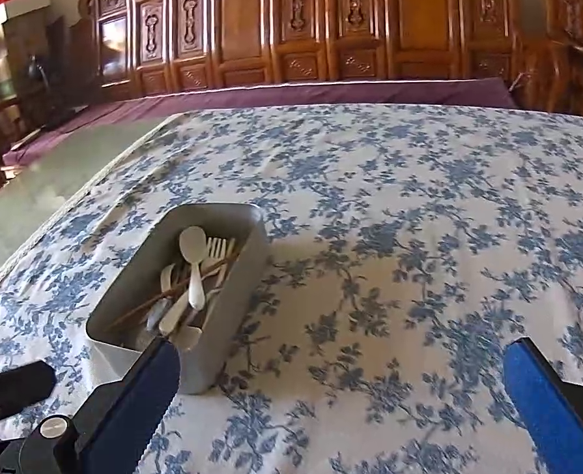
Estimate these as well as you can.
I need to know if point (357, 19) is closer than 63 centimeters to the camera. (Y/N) N
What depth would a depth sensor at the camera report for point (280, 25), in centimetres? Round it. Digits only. 139
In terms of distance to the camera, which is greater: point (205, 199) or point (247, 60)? point (247, 60)
